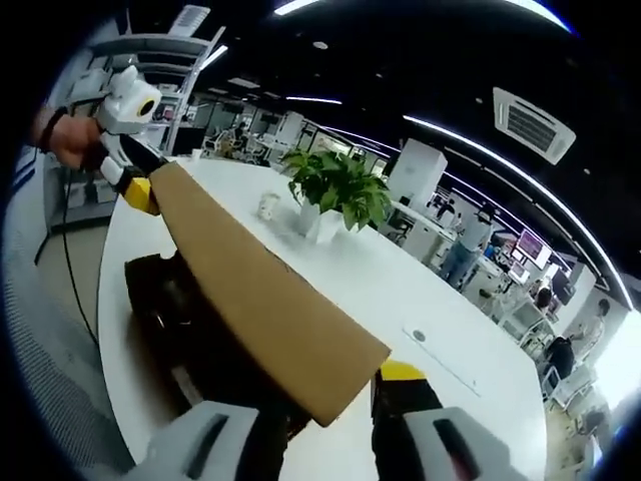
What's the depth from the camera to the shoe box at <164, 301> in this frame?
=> It's roughly 24.2 centimetres from the lens.
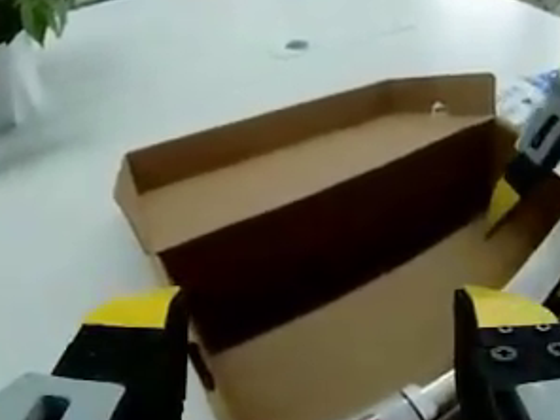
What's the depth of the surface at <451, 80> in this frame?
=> It's roughly 34.3 centimetres from the lens.
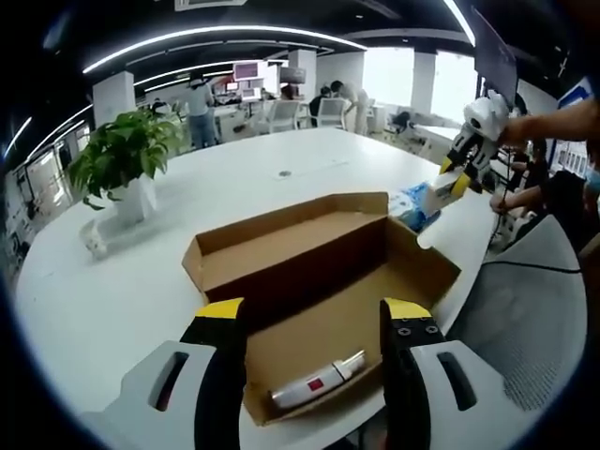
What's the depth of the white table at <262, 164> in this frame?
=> It's roughly 70.1 centimetres from the lens.
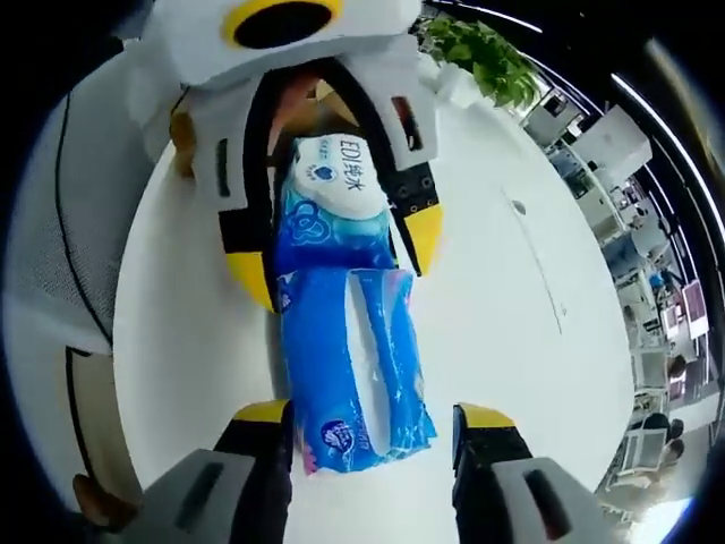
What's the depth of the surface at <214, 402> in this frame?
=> It's roughly 13.8 centimetres from the lens.
